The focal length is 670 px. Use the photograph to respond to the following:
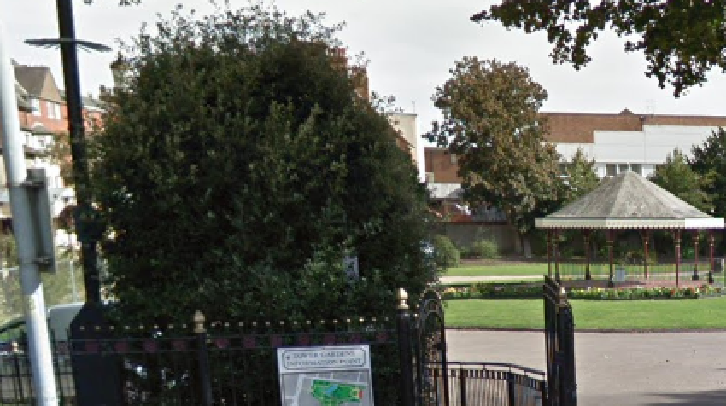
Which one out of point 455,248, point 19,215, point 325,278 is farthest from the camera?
point 455,248

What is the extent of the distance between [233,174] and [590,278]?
935 inches

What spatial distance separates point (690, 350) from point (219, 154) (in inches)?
460

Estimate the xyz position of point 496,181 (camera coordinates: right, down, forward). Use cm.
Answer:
(875, -140, 4283)

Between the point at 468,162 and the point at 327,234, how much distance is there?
1475 inches

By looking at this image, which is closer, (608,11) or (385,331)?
(385,331)

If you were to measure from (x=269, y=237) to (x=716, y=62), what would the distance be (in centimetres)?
745

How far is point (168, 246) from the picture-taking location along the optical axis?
765 cm

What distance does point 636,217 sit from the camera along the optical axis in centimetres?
2486

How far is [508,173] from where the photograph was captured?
4255 centimetres

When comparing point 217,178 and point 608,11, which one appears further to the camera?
point 608,11

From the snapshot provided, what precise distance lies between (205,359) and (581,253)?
132 feet

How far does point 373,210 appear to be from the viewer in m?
7.55

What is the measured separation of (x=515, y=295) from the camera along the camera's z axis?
85.4 feet

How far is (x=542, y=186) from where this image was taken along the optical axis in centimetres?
4262

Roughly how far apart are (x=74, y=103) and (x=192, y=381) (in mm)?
3441

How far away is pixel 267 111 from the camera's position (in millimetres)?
7709

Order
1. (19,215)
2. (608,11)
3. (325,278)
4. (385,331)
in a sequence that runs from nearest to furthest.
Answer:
(19,215) → (385,331) → (325,278) → (608,11)

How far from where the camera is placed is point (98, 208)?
7.73 metres

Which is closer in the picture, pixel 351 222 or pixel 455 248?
pixel 351 222

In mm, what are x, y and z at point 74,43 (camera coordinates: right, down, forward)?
(-3142, -1800, 8129)

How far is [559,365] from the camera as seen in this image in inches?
245

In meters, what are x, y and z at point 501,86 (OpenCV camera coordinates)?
(9.27, -7.78, 43.51)
